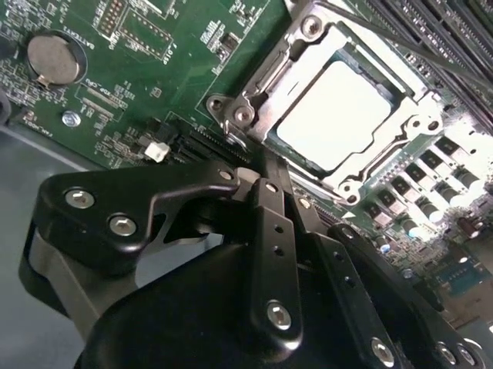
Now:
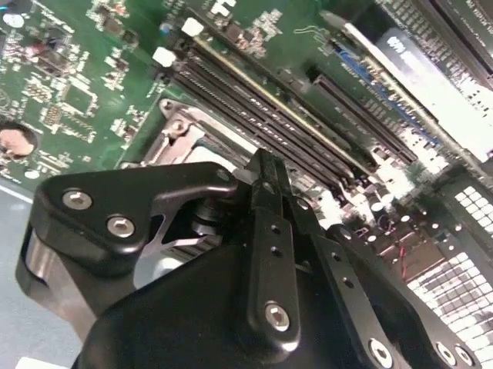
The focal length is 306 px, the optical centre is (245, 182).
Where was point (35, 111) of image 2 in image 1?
[86, 9]
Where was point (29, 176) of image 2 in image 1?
[67, 123]
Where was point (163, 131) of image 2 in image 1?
[286, 38]
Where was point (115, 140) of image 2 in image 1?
[204, 58]
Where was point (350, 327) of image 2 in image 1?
on the gripper
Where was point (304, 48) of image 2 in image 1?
out of view
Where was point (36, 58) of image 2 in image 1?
out of view
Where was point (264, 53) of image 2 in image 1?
out of view
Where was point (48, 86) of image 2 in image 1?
out of view
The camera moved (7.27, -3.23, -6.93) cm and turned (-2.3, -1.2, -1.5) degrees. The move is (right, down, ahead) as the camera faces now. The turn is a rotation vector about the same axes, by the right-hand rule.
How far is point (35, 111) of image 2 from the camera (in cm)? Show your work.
Same point in image 1: (86, 9)
Lens distortion: small
Without the rotation = (86, 9) rotated by (2.3, 1.2, 1.5) degrees = (95, -10)
Disparity in y = -10 - 111 = -121 px
Pixels from centre = -10 - 182 = -192 px
Depth = (focal length · move down - pixels from centre · move ahead) / disparity = (306 · (-3.23) - (-192) · (-6.93)) / (-121) = (-988.38 - 1330.56) / (-121) = -2318.94 / (-121) = 19.2 cm
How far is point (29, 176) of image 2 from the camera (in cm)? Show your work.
Same point in image 1: (67, 123)
Lens distortion: small
Without the rotation = (67, 123) rotated by (2.3, 1.2, 1.5) degrees = (76, 106)
Disparity in y = 106 - 176 = -70 px
Pixels from centre = 106 - 182 = -76 px
Depth = (focal length · move down - pixels from centre · move ahead) / disparity = (306 · (-3.23) - (-76) · (-6.93)) / (-70) = (-988.38 - 526.68) / (-70) = -1515.06 / (-70) = 21.6 cm
